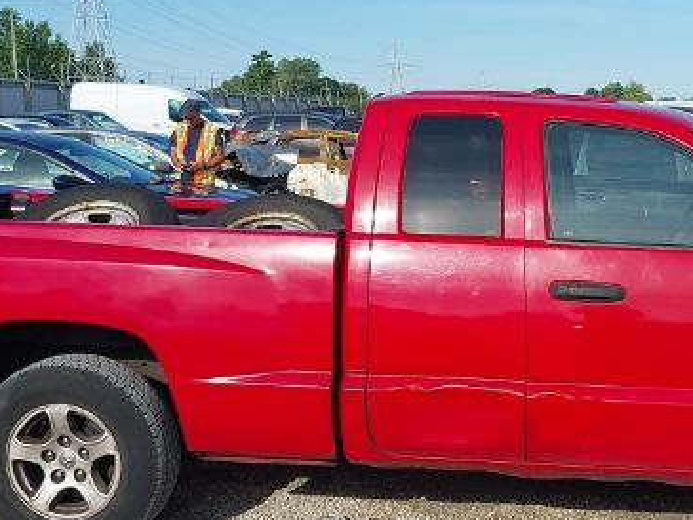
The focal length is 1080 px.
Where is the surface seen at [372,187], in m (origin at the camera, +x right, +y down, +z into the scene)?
(0.10, -0.28, 4.16)

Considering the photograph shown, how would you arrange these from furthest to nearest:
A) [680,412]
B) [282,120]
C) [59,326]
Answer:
[282,120], [59,326], [680,412]

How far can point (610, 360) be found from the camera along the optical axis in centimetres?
387

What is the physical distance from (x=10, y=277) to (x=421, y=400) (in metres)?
1.65

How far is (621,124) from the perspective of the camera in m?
4.08

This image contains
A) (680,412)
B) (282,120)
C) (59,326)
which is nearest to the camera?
(680,412)

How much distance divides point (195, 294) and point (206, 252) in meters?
0.16

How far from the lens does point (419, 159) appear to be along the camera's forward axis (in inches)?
164

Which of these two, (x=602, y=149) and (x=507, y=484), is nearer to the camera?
(x=602, y=149)

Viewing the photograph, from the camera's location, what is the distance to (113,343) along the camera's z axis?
14.9 feet

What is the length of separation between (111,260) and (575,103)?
189cm

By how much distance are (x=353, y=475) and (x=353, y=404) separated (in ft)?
3.83

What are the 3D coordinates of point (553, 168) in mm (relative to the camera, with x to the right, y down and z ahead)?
(783, -348, 4053)

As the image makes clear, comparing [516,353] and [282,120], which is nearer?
[516,353]

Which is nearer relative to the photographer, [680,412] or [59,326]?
[680,412]

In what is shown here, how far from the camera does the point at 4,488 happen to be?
4.41 meters

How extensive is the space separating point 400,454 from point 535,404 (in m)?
0.59

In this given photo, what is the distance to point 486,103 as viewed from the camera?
423 cm

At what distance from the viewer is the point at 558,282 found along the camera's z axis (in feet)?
12.8

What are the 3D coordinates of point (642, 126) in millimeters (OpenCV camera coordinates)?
(1138, -515, 4073)

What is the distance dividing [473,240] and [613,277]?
538 mm

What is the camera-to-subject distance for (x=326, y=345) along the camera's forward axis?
13.5ft

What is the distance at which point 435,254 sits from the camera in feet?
13.2
